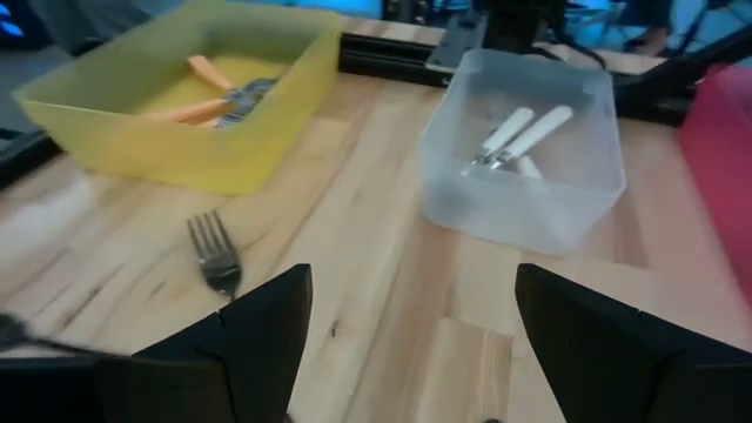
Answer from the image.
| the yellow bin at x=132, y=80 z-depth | 37.4 cm |
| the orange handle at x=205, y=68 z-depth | 42.7 cm |
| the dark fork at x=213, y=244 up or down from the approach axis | down |
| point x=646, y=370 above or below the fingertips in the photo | below |
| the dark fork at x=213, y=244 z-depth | 26.9 cm |
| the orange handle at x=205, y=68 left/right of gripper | left |
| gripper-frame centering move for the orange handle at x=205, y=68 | left 20.9 cm, up 6.5 cm |
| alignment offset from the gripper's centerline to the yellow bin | left 25.7 cm, up 5.3 cm |
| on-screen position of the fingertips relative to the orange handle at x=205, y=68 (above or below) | below |
